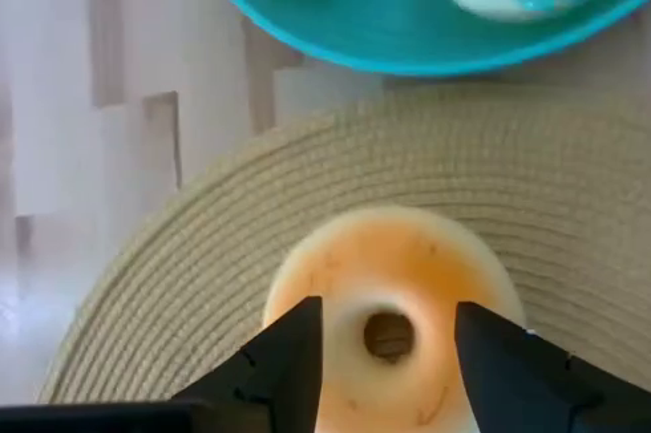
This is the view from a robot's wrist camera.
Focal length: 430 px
distance from camera to the donut near (392, 263)? Roughly is fine. 5 in
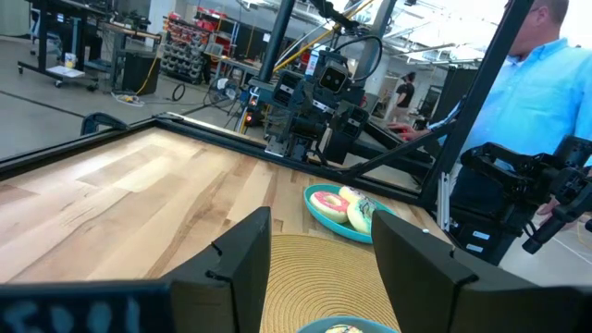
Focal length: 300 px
distance from camera to the donut near (331, 211)? Roughly is fine. 20 in
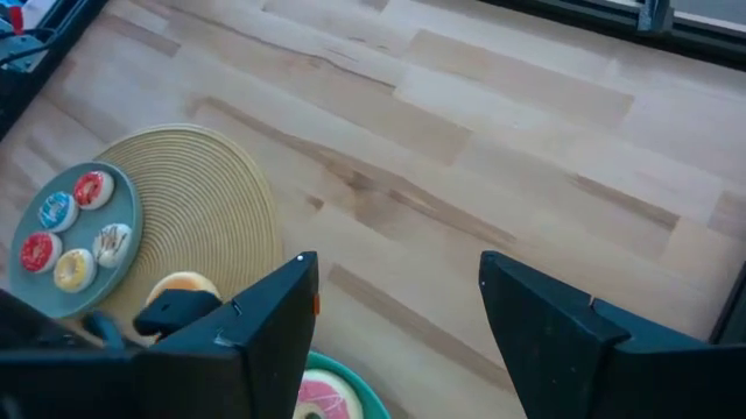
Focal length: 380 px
distance from camera to the green plate near (319, 361)? Roughly is fine. 13 in
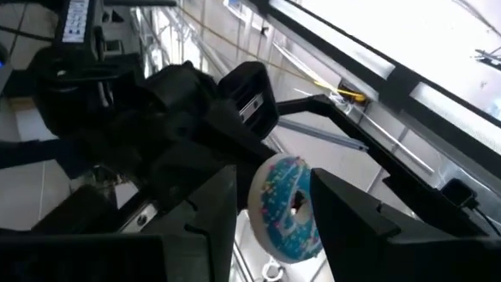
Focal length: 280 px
distance from camera to the donut? Roughly is fine. 5 in
